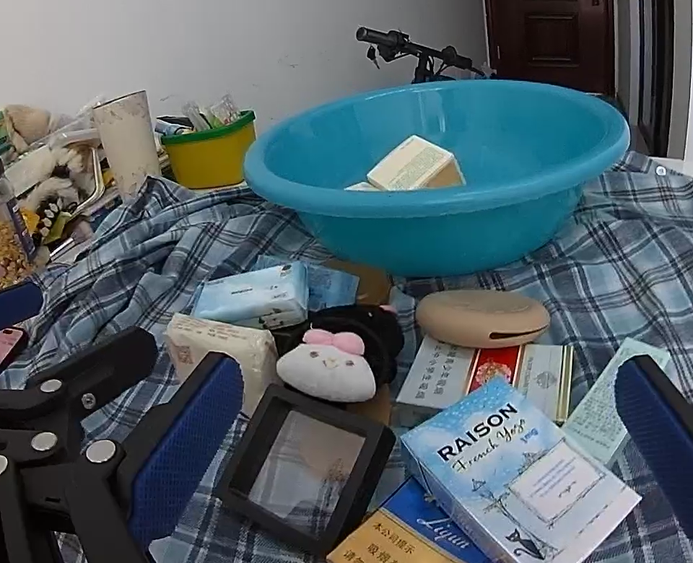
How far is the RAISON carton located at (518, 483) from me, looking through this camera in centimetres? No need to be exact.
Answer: Around 15 cm.
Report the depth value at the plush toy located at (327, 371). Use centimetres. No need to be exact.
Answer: Around 20 cm.
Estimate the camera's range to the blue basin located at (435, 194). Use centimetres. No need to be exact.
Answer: Around 24 cm.
